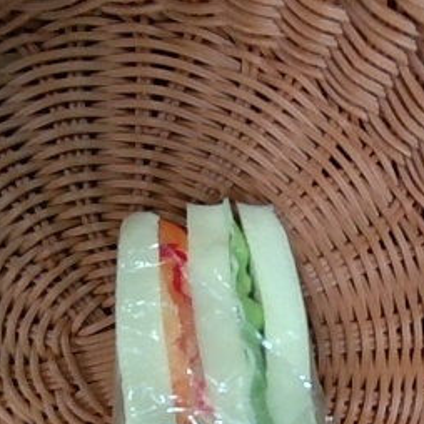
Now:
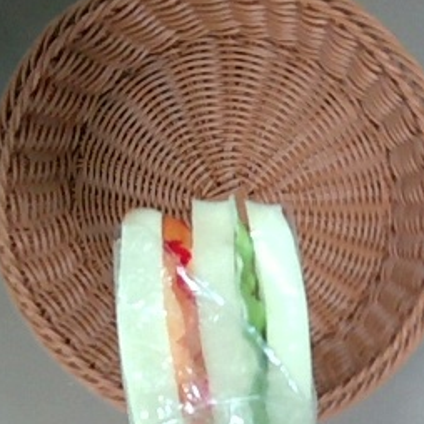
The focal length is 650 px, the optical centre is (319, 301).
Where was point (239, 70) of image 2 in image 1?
[160, 88]
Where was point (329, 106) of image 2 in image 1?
[338, 171]
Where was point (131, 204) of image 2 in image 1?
out of view
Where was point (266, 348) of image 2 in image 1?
moved
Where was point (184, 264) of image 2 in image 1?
moved
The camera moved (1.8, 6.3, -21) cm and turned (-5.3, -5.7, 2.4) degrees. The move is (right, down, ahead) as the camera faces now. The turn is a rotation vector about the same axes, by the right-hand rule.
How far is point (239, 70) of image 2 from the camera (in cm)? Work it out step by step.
In image 1: (160, 88)
Lens distortion: small
Corrected for the turn = (160, 88) rotated by (5.3, 5.7, -2.4) degrees = (213, 30)
Disparity in y = 30 - 70 = -40 px
Pixels from centre = 30 - 301 = -271 px
Depth = (focal length × move down - pixels from centre × move ahead) / disparity = (650 × 6.3 - (-271) × (-21)) / (-40) = (4095 - 5691) / (-40) = -1596 / (-40) = 39.9 cm
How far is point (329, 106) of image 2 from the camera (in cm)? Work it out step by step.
In image 1: (338, 171)
Lens distortion: small
Corrected for the turn = (338, 171) rotated by (5.3, 5.7, -2.4) degrees = (397, 104)
Disparity in x = 397 - 329 = 68 px
Pixels from centre = 397 - 319 = 78 px
Depth = (focal length × move right - pixels from centre × move ahead) / disparity = (650 × 1.8 - 78 × (-21)) / 68 = (1170 - (-1638)) / 68 = 2808 / 68 = 41.3 cm
